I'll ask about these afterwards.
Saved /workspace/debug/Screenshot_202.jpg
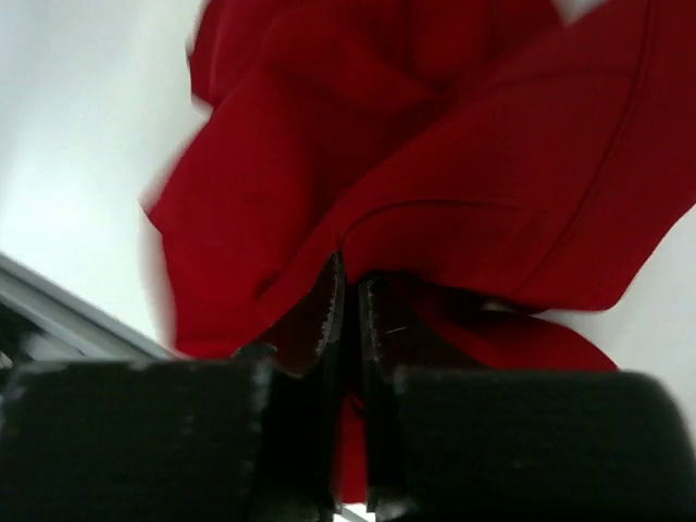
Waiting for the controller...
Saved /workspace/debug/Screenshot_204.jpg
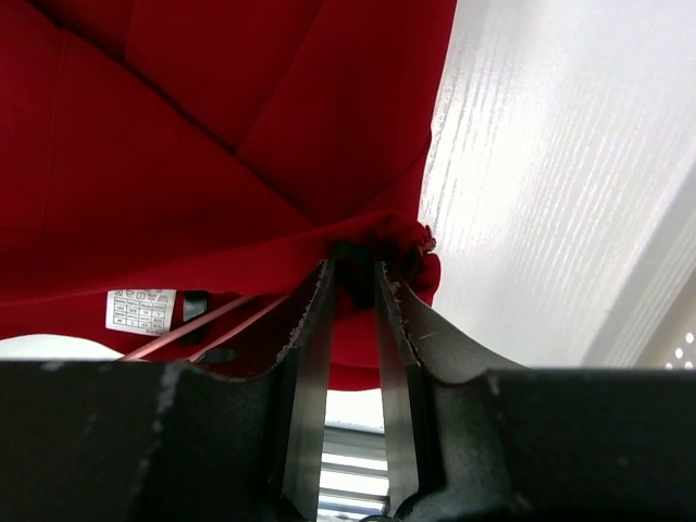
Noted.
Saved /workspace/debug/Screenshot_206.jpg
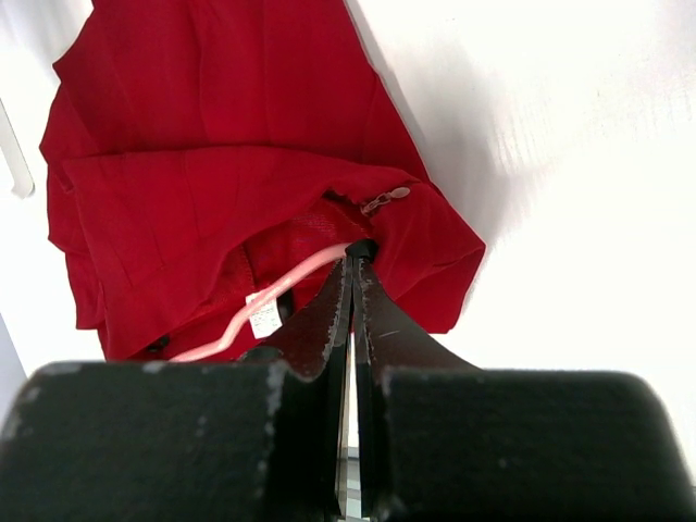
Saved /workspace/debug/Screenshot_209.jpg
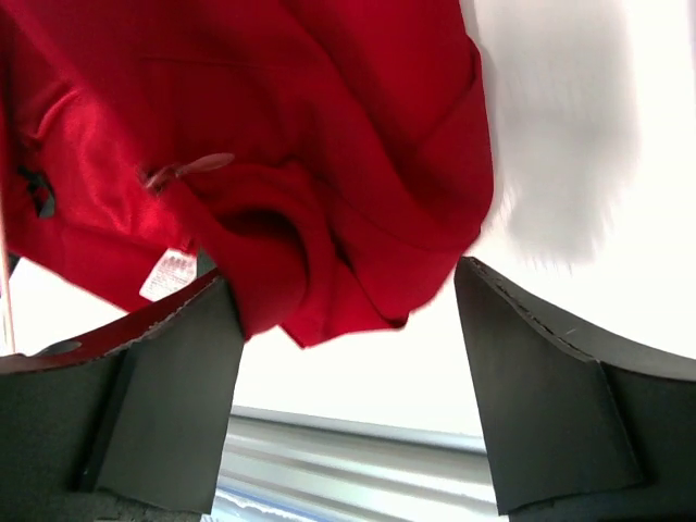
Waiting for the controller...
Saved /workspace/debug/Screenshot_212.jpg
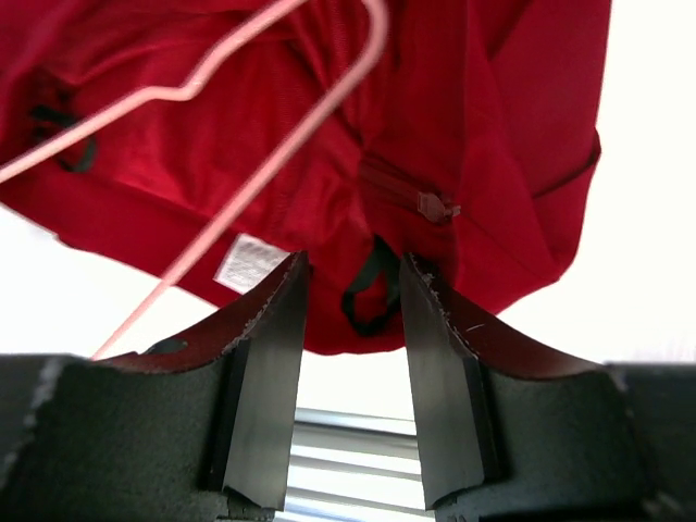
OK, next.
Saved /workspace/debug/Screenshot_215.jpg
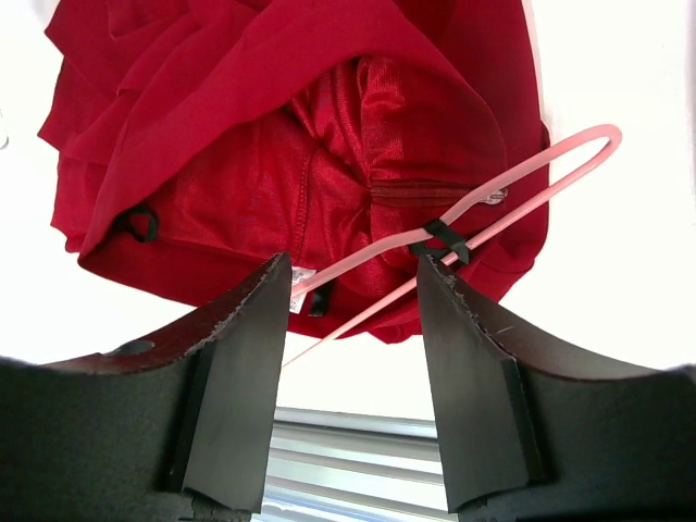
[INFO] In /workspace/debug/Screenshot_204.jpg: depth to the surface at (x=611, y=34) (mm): 196
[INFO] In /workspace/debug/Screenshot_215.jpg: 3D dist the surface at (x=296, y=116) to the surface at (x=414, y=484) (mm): 273
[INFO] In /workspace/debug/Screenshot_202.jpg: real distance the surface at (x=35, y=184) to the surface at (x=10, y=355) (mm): 141
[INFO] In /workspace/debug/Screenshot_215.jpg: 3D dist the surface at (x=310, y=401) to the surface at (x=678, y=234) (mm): 279
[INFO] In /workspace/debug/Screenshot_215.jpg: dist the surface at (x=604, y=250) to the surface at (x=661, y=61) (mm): 98
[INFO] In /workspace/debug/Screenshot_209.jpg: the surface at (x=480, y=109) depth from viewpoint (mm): 169
